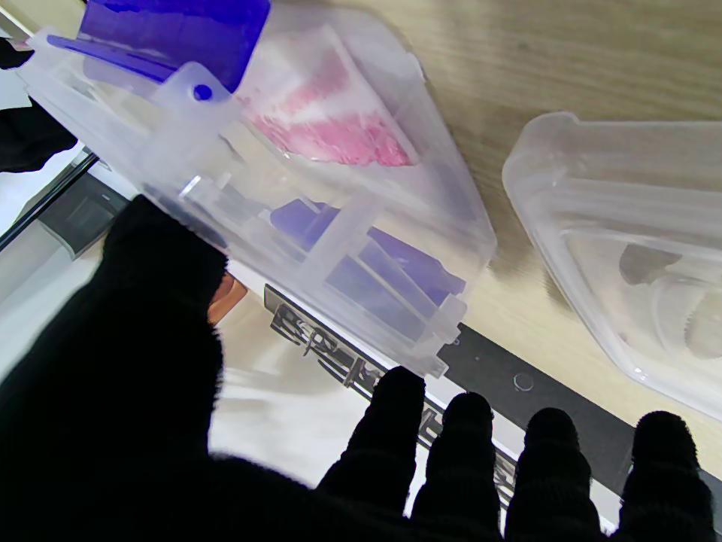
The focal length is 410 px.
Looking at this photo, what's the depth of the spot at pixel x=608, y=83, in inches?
2.7 inches

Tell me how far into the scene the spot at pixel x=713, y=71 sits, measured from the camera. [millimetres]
56 millimetres

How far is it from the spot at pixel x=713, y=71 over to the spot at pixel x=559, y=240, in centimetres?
6.5 centimetres

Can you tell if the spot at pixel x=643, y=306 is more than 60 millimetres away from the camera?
yep

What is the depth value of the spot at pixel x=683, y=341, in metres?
0.117 metres

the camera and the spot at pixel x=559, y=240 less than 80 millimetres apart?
nope

